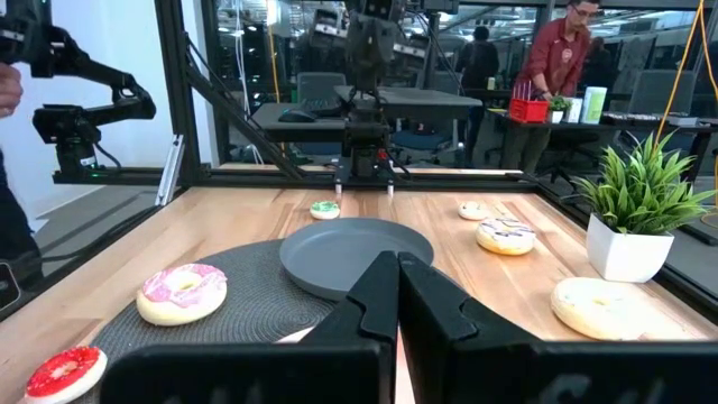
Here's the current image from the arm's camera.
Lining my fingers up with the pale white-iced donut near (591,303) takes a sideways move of 0.218 meters to the right.
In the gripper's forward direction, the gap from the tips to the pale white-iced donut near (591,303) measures 0.211 meters.
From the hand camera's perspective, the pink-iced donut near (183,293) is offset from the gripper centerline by 0.153 meters down.
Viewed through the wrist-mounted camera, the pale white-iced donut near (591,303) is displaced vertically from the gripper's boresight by 0.167 meters down.
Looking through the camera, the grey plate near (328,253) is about 0.487 meters away.
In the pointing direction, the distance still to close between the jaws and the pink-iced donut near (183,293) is 0.207 meters.
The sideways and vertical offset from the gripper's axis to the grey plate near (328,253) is 0.059 meters to the left and 0.177 meters down.
